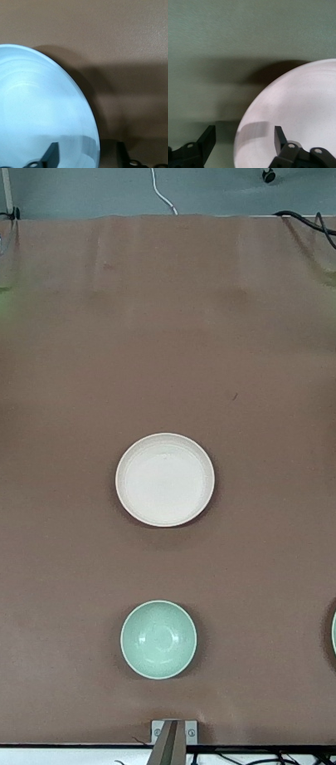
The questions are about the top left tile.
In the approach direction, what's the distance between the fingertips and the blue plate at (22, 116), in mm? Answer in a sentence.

Looking down the gripper's axis, the fingertips are behind the blue plate at (22, 116) by 35 millimeters.

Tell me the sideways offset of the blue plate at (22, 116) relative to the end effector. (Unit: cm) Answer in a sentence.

Lining my fingers up with the blue plate at (22, 116) takes a sideways move of 8.7 centimeters left.

